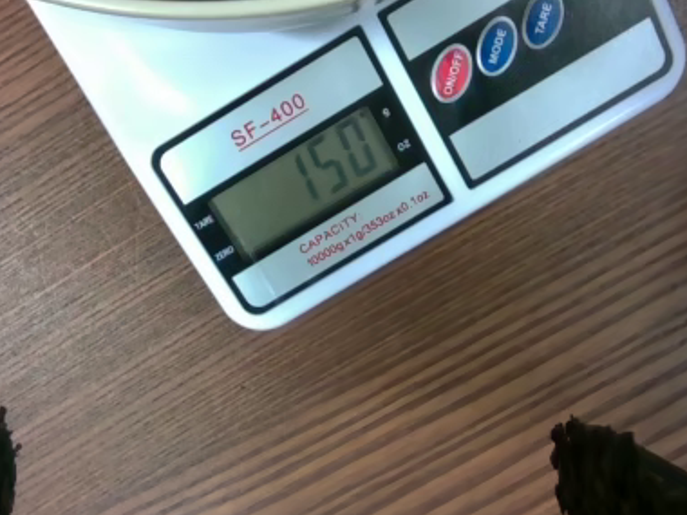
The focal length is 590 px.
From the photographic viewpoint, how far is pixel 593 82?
169 mm

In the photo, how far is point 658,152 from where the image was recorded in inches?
7.51

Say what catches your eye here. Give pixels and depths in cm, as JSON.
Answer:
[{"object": "bowl", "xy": [261, 8], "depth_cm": 7.7}, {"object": "scale", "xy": [514, 80], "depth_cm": 16.5}]

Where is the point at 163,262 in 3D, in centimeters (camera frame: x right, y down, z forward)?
(-5.7, 0.2, 18.3)

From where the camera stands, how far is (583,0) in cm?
16.3

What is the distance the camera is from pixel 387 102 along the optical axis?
162 mm

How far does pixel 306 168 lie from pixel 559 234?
0.281 feet

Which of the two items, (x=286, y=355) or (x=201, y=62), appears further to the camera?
(x=286, y=355)

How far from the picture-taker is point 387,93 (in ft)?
0.530

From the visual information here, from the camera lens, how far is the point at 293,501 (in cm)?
19.6

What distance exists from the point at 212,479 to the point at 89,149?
4.50 inches

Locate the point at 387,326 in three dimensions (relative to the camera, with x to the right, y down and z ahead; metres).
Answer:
(0.014, 0.022, 0.191)

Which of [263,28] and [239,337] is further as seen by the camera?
[239,337]

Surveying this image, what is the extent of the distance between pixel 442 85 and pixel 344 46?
29mm

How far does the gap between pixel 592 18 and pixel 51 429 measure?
206 millimetres

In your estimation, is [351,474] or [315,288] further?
[351,474]

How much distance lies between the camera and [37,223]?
17.8cm

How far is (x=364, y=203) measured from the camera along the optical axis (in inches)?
6.60
